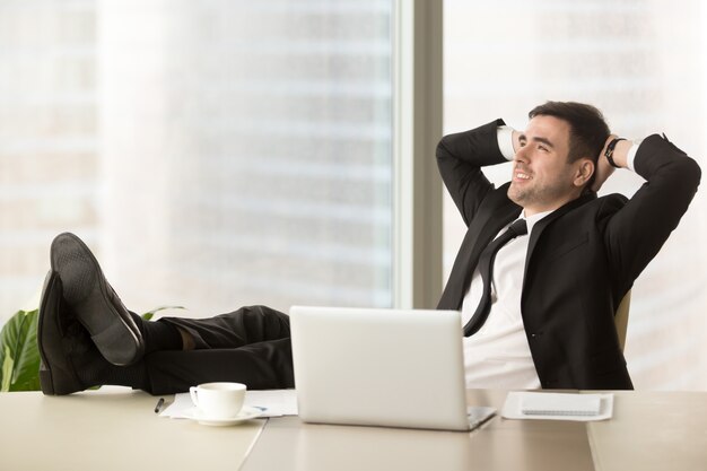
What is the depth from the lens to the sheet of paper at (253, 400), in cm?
444.1
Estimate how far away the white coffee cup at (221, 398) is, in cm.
425.9
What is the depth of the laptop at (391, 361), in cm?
419.8
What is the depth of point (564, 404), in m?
4.387
